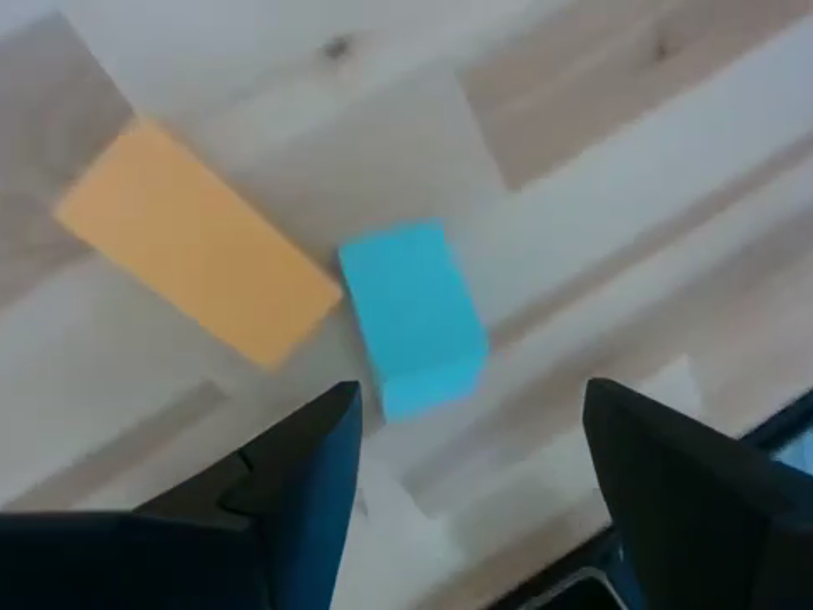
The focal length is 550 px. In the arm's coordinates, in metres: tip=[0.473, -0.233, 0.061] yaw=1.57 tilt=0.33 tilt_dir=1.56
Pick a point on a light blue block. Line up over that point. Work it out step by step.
Light blue block: pixel (425, 339)
Where the gripper would land: (424, 348)
Error right in the picture: about 0.001 m
Error up in the picture: about 0.001 m
Picture right, in the arm's axes = (cos(yaw), sin(yaw)) = (cos(1.57), sin(1.57)) = (0.001, 1.000)
Picture up, in the arm's axes = (-sin(yaw), cos(yaw)) = (-1.000, 0.001)
Move = error right * picture right + error up * picture up = 0.001 * (0.001, 1.000) + 0.001 * (-1.000, 0.001) = (-0.001, 0.001) m
Goal = tip + move = (0.473, -0.233) + (-0.001, 0.001) = (0.472, -0.232) m
Distance to move = sqrt((-0.001)^2 + 0.001^2) = 0.001 m
Lined up to begin with (within 0.02 m)? 0.001 < 0.02, so yes
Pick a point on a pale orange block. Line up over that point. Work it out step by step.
Pale orange block: pixel (151, 209)
Where the gripper would land: (424, 348)
Error right in the picture: about -0.058 m
Error up in the picture: about 0.035 m
Picture right, in the arm's axes = (cos(yaw), sin(yaw)) = (cos(1.57), sin(1.57)) = (0.001, 1.000)
Picture up, in the arm's axes = (-sin(yaw), cos(yaw)) = (-1.000, 0.001)
Move = error right * picture right + error up * picture up = -0.058 * (0.001, 1.000) + 0.035 * (-1.000, 0.001) = (-0.035, -0.058) m
Goal = tip + move = (0.473, -0.233) + (-0.035, -0.058) = (0.438, -0.291) m
Distance to move = sqrt((-0.035)^2 + (-0.058)^2) = 0.068 m
Lined up to begin with (within 0.02 m)? 0.068 >= 0.02, so no
